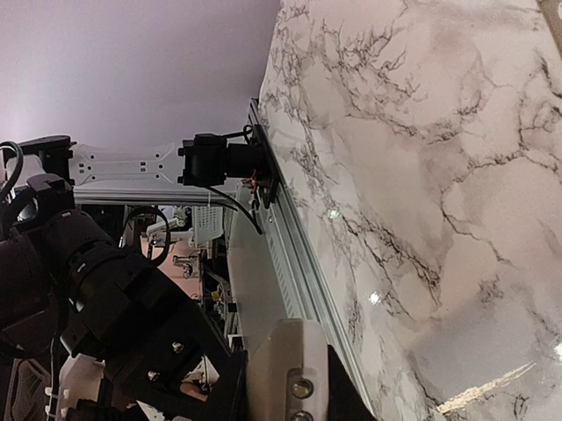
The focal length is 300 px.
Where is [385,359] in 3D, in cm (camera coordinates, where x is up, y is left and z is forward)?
(-11.1, -8.3, 19.4)

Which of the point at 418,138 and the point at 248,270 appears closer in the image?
the point at 418,138

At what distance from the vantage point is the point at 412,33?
0.169 meters

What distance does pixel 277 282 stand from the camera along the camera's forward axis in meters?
0.450

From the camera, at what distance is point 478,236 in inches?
5.07

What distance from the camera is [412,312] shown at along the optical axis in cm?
17.4

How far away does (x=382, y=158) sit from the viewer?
0.213 meters

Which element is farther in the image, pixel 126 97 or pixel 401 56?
pixel 126 97

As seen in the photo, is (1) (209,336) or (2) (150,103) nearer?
(1) (209,336)

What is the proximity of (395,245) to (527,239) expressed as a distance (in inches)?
3.94

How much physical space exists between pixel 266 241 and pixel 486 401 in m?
0.430

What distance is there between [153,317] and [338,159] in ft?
0.698

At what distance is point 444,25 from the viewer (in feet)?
0.458

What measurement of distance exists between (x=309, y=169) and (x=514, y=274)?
0.865 feet

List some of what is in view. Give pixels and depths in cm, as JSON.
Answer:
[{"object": "remote", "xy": [281, 350], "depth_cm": 6.8}]

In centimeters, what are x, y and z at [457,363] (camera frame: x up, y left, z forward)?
(-8.6, -10.1, 13.1)

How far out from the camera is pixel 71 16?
1.459 feet

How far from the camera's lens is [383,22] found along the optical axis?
0.199 meters
